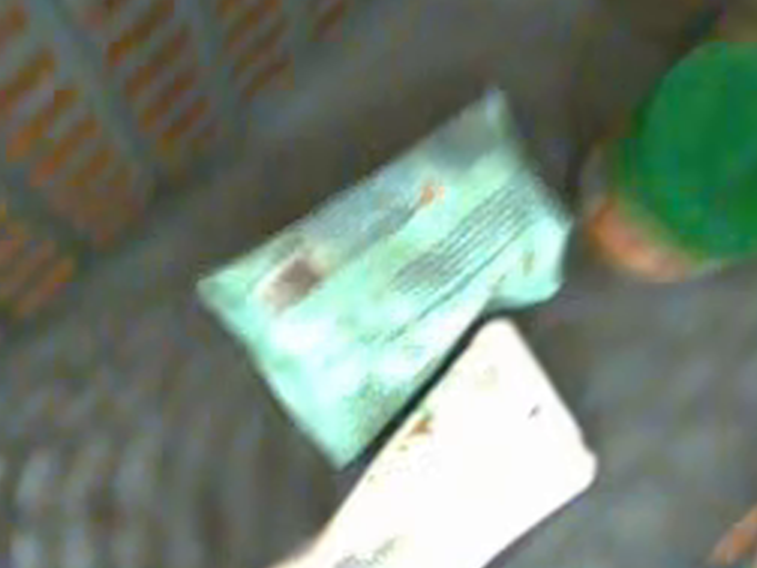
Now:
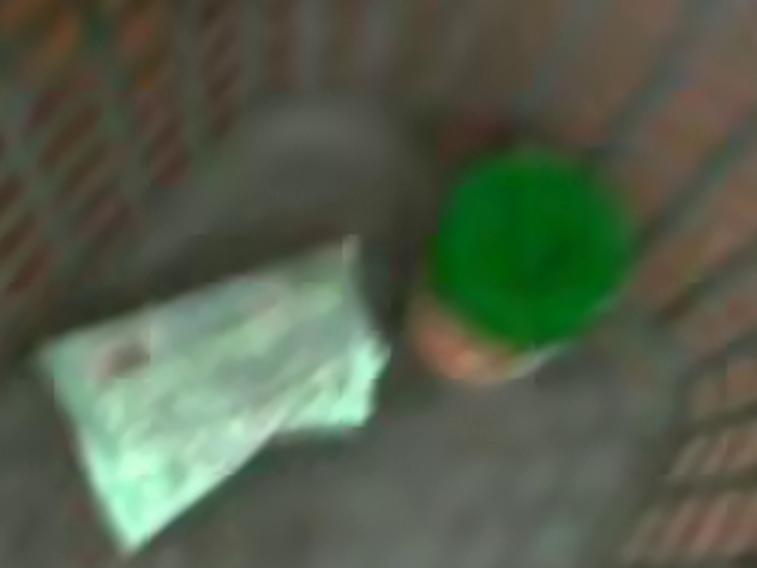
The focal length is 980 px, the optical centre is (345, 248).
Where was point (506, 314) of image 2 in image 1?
[703, 222]
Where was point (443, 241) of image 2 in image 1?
[640, 129]
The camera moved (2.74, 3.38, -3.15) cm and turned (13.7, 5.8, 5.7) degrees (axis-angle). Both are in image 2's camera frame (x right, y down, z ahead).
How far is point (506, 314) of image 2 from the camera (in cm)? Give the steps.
Same point in image 1: (703, 222)
Lens distortion: small
Corrected for the turn = (703, 222) rotated by (-13.7, -5.8, -5.7) degrees = (607, 426)
Parallax in y = 426 − 314 = 112 px
Pixels from centre = 426 − 248 = 178 px
Depth = (focal length × move down − pixels from centre × move ahead) / parallax = (980 × 3.38 − 178 × (-3.15)) / 112 = (3312.4 − (-560.7)) / 112 = 3873.1 / 112 = 34.6 cm
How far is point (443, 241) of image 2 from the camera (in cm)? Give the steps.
Same point in image 1: (640, 129)
Lens distortion: small
Corrected for the turn = (640, 129) rotated by (-13.7, -5.8, -5.7) degrees = (532, 341)
Parallax in y = 341 − 241 = 100 px
Pixels from centre = 341 − 248 = 93 px
Depth = (focal length × move down − pixels from centre × move ahead) / parallax = (980 × 3.38 − 93 × (-3.15)) / 100 = (3312.4 − (-292.95)) / 100 = 3605.35 / 100 = 36.1 cm
